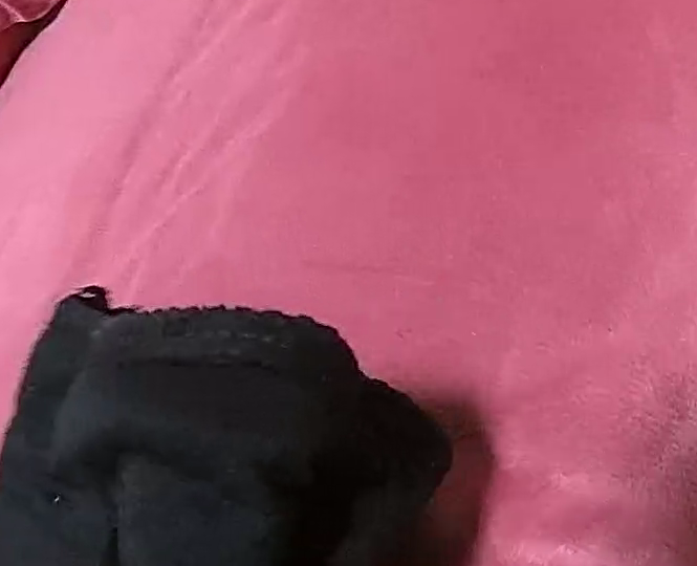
camera range to the pink bed at <567, 121>	128 millimeters
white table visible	0
